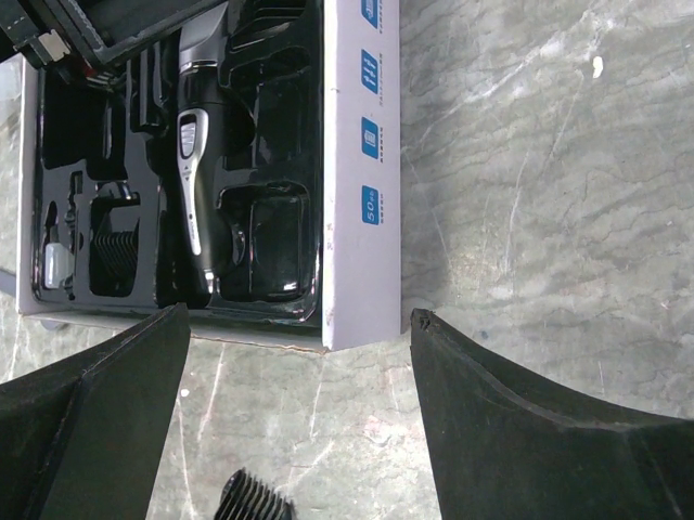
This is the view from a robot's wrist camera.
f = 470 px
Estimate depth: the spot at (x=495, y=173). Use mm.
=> It's roughly 208 mm from the lens.
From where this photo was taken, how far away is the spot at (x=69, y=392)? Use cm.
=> The depth is 7.8 cm.
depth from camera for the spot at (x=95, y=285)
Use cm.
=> Estimated at 28.1 cm.
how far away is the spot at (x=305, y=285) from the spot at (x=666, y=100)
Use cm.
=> About 15.3 cm.
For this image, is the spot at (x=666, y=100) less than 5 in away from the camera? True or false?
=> False
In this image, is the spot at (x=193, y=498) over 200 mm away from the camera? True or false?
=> True
